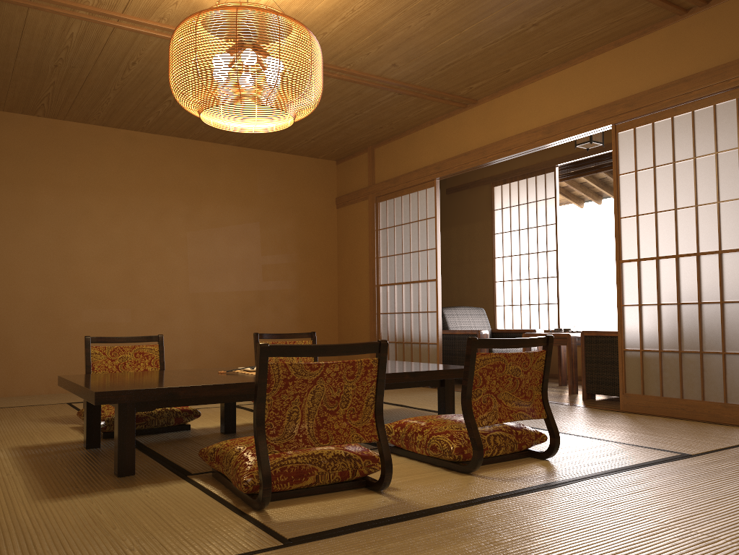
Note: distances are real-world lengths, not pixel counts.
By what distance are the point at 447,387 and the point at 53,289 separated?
4030 millimetres

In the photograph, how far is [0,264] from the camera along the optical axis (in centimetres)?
557

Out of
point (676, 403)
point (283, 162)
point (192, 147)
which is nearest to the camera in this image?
point (676, 403)

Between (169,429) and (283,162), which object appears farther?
(283,162)

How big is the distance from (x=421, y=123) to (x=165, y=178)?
8.51 ft

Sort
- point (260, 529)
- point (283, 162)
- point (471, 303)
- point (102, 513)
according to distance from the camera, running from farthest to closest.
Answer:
point (471, 303) → point (283, 162) → point (102, 513) → point (260, 529)

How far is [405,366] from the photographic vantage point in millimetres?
3688

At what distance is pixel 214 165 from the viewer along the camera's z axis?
21.9 feet

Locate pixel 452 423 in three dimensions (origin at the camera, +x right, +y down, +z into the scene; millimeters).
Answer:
(368, 586, 2828)

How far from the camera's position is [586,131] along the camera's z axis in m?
4.53

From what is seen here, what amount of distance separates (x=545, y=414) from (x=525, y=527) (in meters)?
0.96

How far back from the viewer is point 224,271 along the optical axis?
21.9 ft

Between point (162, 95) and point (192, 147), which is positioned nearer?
point (162, 95)

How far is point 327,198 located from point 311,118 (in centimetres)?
155

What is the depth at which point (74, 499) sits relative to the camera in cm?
224

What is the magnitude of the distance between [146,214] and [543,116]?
12.6ft

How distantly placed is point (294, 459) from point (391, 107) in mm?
4072

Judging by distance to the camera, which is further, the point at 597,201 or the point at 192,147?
the point at 597,201

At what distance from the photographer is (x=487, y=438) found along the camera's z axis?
8.86 ft

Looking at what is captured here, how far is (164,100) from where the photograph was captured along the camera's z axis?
5.41 m

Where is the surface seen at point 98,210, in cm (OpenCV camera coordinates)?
(-255, -75, 603)

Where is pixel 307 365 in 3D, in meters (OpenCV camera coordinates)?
(-0.21, 0.25, 2.14)

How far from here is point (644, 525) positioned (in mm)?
1897
